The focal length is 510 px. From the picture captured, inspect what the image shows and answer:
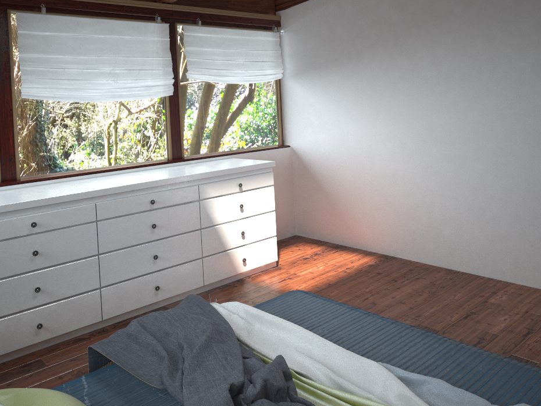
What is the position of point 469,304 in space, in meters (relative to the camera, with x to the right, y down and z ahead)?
(1.29, 0.64, 3.47)

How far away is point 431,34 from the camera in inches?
151

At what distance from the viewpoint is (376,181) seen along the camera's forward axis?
4487 mm

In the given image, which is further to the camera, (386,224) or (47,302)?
(386,224)

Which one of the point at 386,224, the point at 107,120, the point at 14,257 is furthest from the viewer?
the point at 386,224

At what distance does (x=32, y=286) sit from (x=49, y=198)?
50cm

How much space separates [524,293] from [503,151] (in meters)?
0.96

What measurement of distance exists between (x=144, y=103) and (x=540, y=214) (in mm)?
3073

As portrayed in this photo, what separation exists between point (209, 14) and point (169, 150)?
1.29 meters

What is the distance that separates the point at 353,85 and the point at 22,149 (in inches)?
108

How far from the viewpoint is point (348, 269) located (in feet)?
14.0

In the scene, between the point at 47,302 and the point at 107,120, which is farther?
the point at 107,120

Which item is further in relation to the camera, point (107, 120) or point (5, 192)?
point (107, 120)

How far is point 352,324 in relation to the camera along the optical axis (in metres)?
2.55

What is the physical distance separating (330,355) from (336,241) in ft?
9.31

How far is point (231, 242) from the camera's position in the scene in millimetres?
4005

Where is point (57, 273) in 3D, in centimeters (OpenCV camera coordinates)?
(-126, 41, 312)

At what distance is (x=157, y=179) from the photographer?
3.53 metres

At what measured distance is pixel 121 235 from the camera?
11.1 ft

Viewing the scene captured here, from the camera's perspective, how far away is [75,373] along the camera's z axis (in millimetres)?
2869

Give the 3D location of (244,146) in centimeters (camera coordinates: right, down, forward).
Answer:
(-25, -55, 492)

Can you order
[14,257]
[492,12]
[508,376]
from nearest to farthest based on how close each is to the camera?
[508,376] < [14,257] < [492,12]

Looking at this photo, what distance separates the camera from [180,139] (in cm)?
441
